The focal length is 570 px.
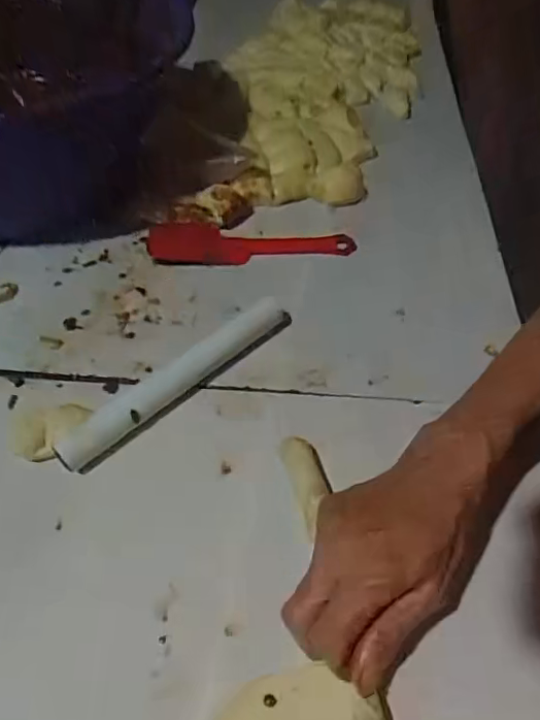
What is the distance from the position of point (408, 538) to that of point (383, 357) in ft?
0.714

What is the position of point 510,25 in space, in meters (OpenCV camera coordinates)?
(0.148, -0.204, 0.359)

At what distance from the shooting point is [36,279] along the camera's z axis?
1.803 ft

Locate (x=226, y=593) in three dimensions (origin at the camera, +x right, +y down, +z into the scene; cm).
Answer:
(-2.7, 14.2, 34.3)

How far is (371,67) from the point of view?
0.846 m

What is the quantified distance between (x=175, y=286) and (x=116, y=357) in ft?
0.319

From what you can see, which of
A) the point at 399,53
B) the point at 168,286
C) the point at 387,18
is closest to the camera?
the point at 168,286

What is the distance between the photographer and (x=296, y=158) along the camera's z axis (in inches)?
26.36

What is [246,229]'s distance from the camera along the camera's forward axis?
24.64 inches

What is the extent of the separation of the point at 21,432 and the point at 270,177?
388 mm

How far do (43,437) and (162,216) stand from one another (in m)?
0.272

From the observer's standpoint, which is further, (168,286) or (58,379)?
(168,286)

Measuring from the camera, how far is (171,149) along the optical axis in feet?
1.946

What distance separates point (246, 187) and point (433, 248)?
0.208 m

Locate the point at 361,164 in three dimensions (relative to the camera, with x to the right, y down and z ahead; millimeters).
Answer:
(110, -234, 704)

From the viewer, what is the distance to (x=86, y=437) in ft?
1.347

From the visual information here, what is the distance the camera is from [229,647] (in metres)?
0.326

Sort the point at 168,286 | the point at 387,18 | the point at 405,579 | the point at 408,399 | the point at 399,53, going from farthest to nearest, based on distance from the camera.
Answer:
the point at 387,18 → the point at 399,53 → the point at 168,286 → the point at 408,399 → the point at 405,579

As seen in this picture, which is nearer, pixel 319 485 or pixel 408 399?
pixel 319 485

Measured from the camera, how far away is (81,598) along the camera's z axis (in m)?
0.460

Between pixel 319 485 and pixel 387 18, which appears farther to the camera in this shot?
pixel 387 18

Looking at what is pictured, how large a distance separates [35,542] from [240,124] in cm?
49.5

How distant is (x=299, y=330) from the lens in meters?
0.506
